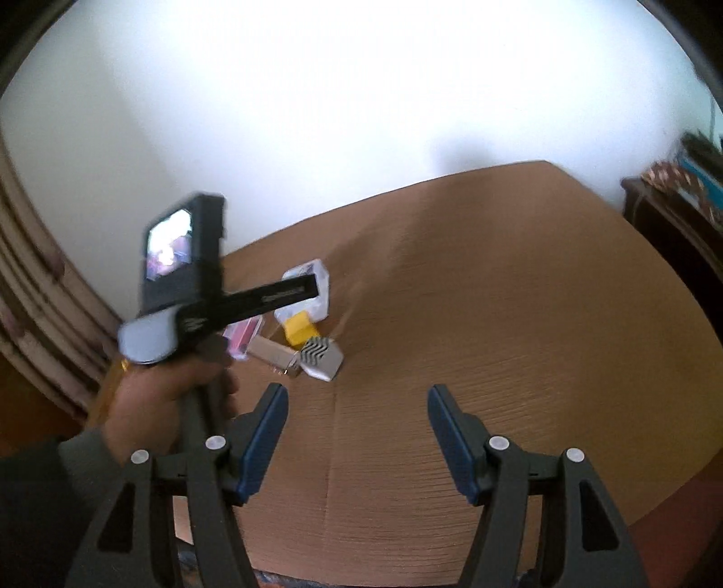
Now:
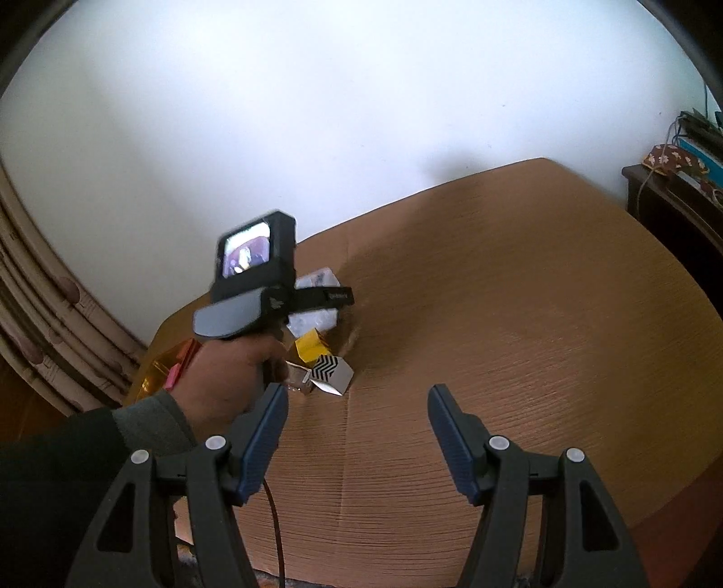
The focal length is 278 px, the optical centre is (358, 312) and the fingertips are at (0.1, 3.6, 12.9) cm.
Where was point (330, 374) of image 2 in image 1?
[320, 357]
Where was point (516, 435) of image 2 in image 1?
[511, 429]
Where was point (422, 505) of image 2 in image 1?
[415, 499]
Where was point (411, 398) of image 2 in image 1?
[404, 386]
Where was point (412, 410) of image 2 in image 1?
[406, 399]
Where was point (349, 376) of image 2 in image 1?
[339, 361]
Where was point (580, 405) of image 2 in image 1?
[576, 402]
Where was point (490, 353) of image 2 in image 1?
[486, 345]
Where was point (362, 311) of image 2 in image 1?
[355, 295]
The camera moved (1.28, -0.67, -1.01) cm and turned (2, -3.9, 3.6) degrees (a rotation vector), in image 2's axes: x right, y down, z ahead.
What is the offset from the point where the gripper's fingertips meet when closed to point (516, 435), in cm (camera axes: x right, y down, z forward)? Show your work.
Same point in image 1: (511, 429)
Lens distortion: large, but it mostly cancels out here
With the camera's turn undone = (511, 429) rotated by (-2, 3.9, -3.6) degrees = (547, 435)
Shift in x = 547 - 516 = 31 px
Pixels from centre = 547 - 358 = 189 px
Depth = (focal length * move right - pixels from centre * move ahead) / shift = (278 * 1.28 - 189 * (-1.01)) / 31 = (355.84 - (-190.89)) / 31 = 546.73 / 31 = 17.6 cm
Right of the camera ~ 12.3 cm
Down from the camera ~ 9.6 cm
Offset = (right, down, depth) - fingertips = (12.3, 9.6, 17.6) - (0.1, 3.6, 12.9) = (12.2, 6.0, 4.7) cm
Between the fingers? no
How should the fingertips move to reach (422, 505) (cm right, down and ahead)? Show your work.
Same point in image 1: (415, 499)
Lens distortion: large, but it mostly cancels out here
With the camera's turn undone = (415, 499) rotated by (-2, 3.9, -3.6) degrees = (449, 512)
Shift in x = 449 - 422 = 27 px
Pixels from centre = 449 - 358 = 91 px
Depth = (focal length * move right - pixels from centre * move ahead) / shift = (278 * 1.28 - 91 * (-1.01)) / 27 = (355.84 - (-91.91)) / 27 = 447.75 / 27 = 16.6 cm
Right of the camera ~ 4.8 cm
Down from the camera ~ 14.3 cm
Offset = (right, down, depth) - fingertips = (4.8, 14.3, 16.6) - (0.1, 3.6, 12.9) = (4.7, 10.7, 3.7) cm
Between the fingers? no
